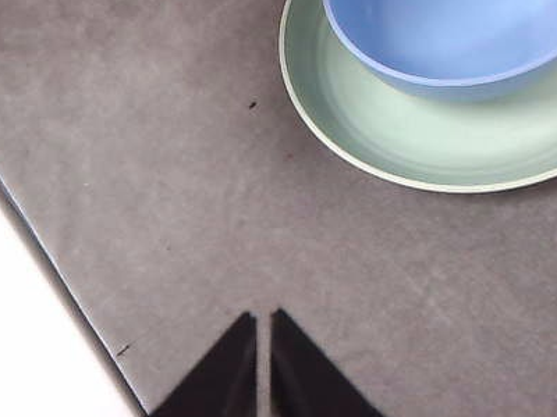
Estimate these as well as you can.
- Is it the point at [327, 95] or the point at [210, 406] that's closer to the camera?
A. the point at [327, 95]
B. the point at [210, 406]
- B
- Is it the point at [383, 323] or the point at [151, 250] that's closer to the camera?
A. the point at [383, 323]
B. the point at [151, 250]
- A
- Checking: how far is the point at [287, 67] from my camera right now?
A. 19 cm
B. 65 cm
C. 35 cm
D. 10 cm
- C
- Tell me how far it is between the point at [435, 142] and the point at [339, 246].
A. 7 cm
B. 14 cm
- A
